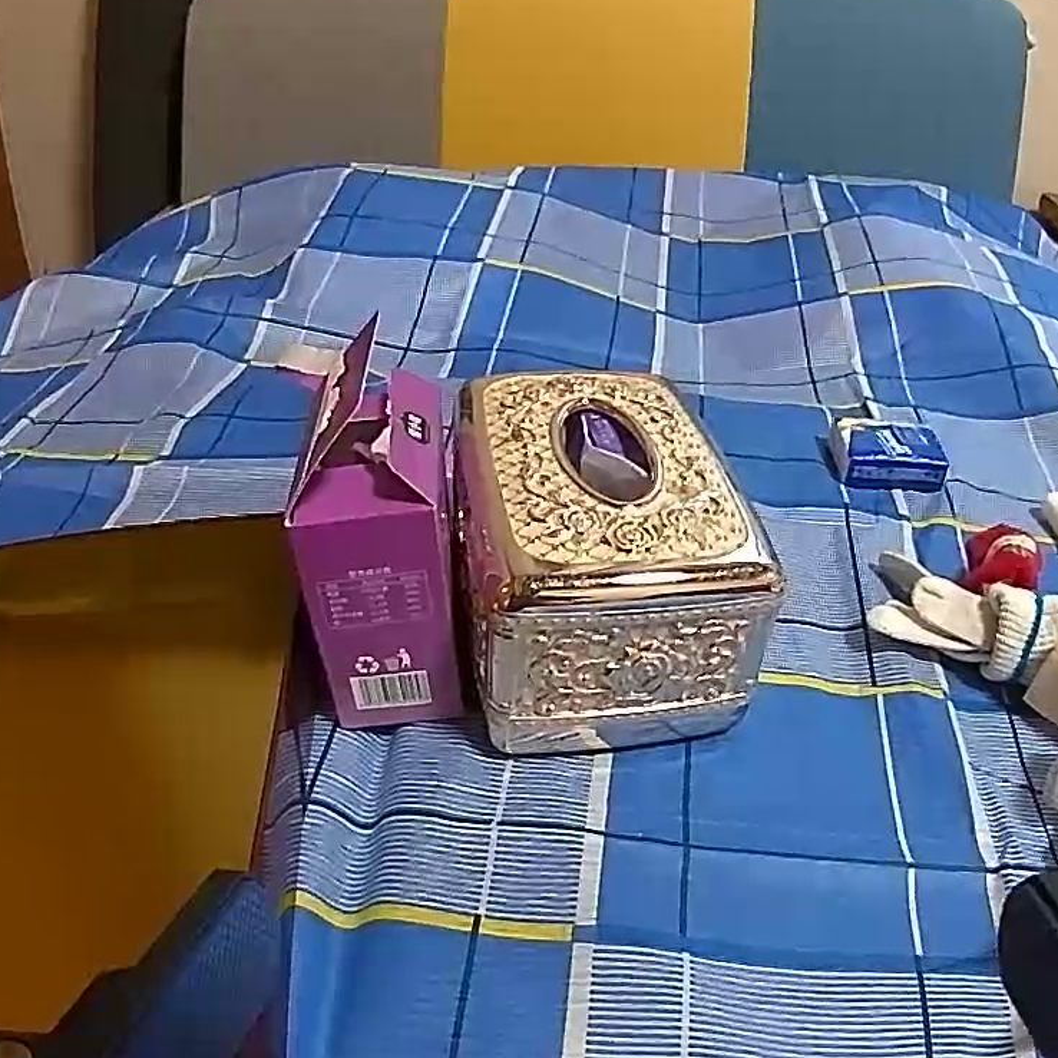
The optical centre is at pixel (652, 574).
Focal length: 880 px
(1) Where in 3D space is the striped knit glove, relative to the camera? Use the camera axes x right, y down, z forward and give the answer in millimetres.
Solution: (190, -1, 428)
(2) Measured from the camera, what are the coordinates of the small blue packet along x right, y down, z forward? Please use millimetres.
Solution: (169, -108, 565)
